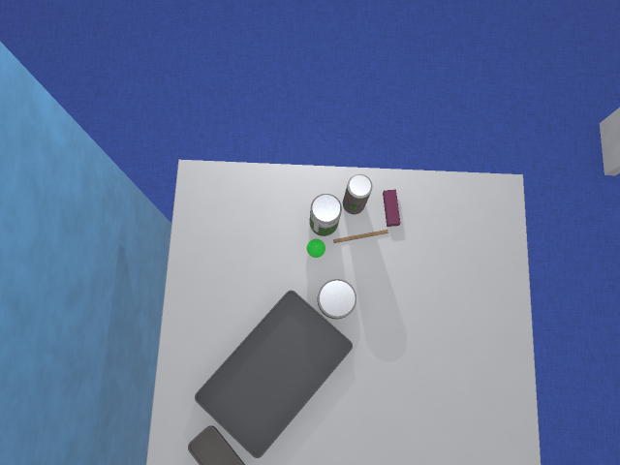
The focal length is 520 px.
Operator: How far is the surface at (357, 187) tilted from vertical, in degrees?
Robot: 90°.
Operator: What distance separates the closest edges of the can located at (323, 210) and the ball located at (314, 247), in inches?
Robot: 0.5 in.
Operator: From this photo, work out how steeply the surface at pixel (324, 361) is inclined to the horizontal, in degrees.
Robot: 0°.
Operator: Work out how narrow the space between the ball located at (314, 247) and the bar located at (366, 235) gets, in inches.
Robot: 1.0 in.
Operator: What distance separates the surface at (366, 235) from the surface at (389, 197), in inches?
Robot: 4.1 in.
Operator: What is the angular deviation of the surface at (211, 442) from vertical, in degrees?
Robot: 90°.
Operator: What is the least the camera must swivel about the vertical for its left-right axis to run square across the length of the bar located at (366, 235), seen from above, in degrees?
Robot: 75°.
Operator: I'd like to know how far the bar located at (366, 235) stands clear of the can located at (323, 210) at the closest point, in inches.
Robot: 0.5 in.
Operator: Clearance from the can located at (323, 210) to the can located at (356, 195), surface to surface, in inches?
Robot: 1.0 in.
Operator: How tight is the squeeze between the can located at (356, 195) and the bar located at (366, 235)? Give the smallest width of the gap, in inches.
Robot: 1.9 in.
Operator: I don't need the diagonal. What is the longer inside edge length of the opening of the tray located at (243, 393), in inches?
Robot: 11.8 in.
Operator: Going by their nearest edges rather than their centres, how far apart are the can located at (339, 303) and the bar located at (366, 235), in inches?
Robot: 3.4 in.
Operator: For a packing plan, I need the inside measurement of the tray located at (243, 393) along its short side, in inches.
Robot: 7.1 in.
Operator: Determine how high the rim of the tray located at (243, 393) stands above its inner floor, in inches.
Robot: 0.9 in.
